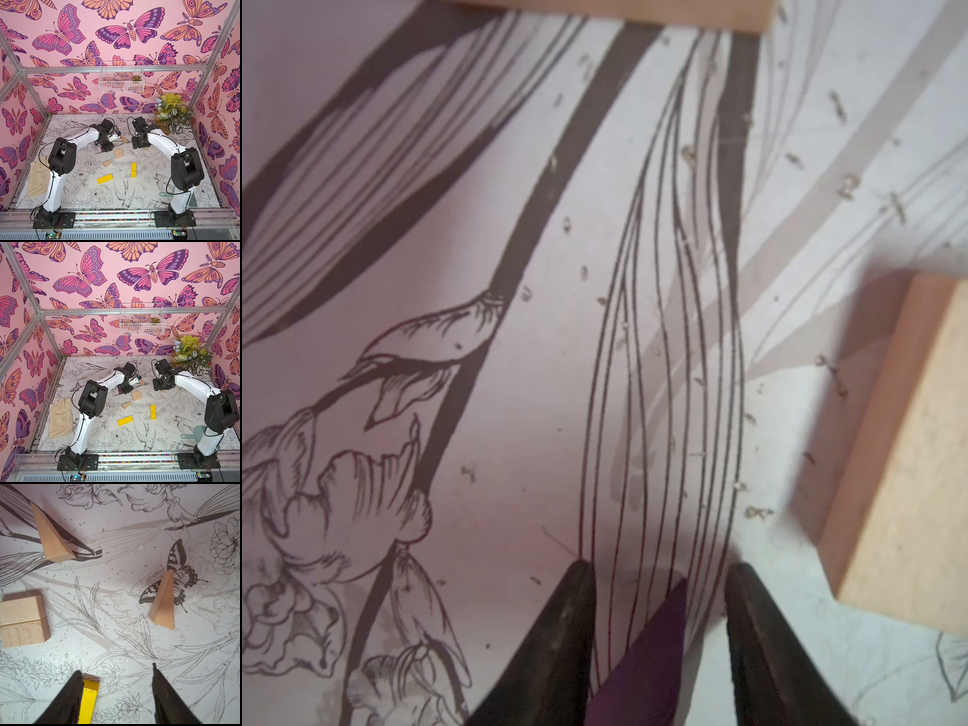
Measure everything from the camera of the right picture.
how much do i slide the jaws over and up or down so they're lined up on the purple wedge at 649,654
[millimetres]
3 mm left, 11 mm down
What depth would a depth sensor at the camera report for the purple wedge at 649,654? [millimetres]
93 mm
